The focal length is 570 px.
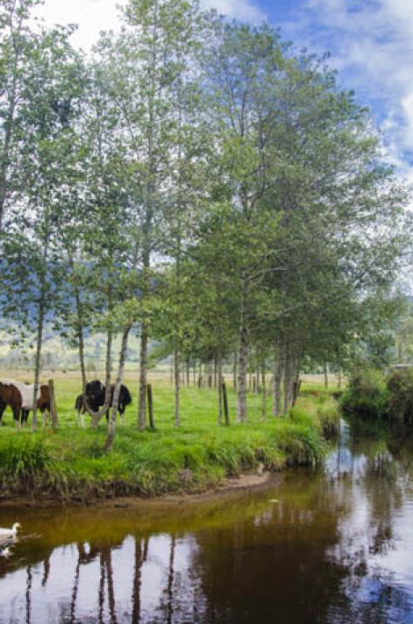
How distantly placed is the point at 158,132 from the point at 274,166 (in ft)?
28.8

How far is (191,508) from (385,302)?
16.8 m

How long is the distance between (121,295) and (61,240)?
9.46 ft

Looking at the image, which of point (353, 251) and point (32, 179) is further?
point (353, 251)

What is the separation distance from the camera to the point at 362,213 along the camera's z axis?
30.4 metres

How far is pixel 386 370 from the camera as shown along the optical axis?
49743 mm

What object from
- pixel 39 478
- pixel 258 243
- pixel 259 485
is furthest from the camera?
pixel 258 243

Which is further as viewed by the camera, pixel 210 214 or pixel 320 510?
pixel 210 214

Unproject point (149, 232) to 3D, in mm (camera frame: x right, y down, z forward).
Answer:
(-2132, -2973, 21222)

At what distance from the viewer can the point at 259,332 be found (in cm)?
3364

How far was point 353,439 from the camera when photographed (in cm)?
3905

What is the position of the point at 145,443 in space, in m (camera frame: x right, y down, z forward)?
(-2.13, 4.61, 20.12)

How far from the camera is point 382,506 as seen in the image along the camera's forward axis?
19981 millimetres

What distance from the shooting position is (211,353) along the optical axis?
53.7m

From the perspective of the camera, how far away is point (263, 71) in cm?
2974

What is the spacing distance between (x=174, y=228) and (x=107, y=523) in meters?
11.8

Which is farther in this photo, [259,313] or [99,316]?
[259,313]

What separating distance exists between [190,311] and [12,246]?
725cm

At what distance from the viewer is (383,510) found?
63.3 ft

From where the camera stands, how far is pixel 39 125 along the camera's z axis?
65.6 ft

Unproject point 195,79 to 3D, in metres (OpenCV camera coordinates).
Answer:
(-0.56, -11.52, 27.94)

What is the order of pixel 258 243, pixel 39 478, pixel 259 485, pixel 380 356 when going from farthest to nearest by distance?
pixel 380 356
pixel 258 243
pixel 259 485
pixel 39 478

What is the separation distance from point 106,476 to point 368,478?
12.9 meters
